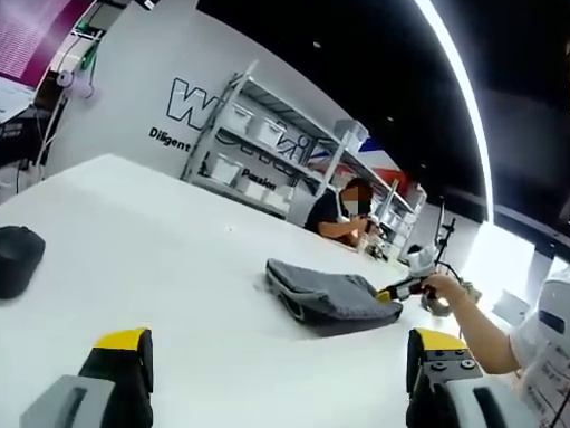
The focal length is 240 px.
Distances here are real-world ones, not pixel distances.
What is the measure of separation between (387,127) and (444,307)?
3.999 m

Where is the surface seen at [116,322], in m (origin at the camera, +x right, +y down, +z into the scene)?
(-0.150, 0.093, 0.152)

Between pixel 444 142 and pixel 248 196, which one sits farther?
pixel 444 142

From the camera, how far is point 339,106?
375.2 cm

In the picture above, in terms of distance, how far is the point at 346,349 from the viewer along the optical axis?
29.3 cm

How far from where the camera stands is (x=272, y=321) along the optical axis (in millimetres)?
294

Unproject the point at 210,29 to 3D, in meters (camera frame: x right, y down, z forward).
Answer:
(-0.922, -2.273, 2.122)

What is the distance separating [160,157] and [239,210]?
185.4 centimetres

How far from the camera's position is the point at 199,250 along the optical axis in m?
0.408

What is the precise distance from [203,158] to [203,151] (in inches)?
2.97

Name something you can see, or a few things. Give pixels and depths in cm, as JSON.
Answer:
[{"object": "towel", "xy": [322, 293], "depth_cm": 32.4}]

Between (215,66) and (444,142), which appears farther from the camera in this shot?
(444,142)

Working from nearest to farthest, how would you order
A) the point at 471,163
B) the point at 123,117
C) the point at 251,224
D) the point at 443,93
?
the point at 251,224, the point at 123,117, the point at 443,93, the point at 471,163

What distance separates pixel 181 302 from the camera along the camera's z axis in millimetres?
238

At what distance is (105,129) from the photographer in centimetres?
184.4

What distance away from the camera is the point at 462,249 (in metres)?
4.612

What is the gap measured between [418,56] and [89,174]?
10.443 feet

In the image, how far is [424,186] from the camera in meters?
5.345
